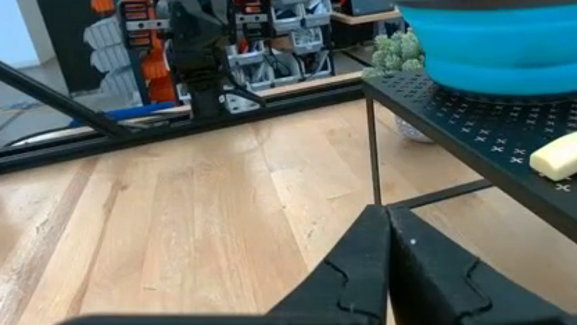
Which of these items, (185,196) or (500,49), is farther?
(185,196)

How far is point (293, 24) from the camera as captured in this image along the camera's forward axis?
2.338 metres

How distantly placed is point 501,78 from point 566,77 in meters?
0.039

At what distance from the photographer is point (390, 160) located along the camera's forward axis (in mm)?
462

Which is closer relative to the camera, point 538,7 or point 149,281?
point 538,7

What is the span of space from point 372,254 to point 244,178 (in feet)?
1.328

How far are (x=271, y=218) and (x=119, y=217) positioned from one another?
0.491 feet

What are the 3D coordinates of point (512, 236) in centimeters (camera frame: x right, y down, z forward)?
(17.3, 5.8, 32.9)

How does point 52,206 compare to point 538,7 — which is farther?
point 52,206

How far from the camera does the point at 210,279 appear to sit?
0.345 m

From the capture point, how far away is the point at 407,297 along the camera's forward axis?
81 millimetres

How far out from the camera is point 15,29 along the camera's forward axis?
3944 millimetres

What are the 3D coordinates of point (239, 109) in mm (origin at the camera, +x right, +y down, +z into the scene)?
(-67, -75, 636)

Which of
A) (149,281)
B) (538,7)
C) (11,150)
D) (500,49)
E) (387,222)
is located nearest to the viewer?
(387,222)

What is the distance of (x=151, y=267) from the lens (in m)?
0.368

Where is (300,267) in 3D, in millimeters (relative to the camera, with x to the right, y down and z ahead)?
(10, 78, 339)

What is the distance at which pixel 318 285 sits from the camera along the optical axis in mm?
66

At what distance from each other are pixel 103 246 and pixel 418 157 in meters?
0.309

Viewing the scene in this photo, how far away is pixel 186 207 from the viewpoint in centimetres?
44.1

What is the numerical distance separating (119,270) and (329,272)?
0.340 meters

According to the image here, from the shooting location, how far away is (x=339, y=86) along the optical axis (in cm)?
67.5

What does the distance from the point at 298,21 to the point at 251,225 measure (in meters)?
2.096

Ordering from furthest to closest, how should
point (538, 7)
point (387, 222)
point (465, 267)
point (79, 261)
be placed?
point (79, 261) → point (538, 7) → point (387, 222) → point (465, 267)
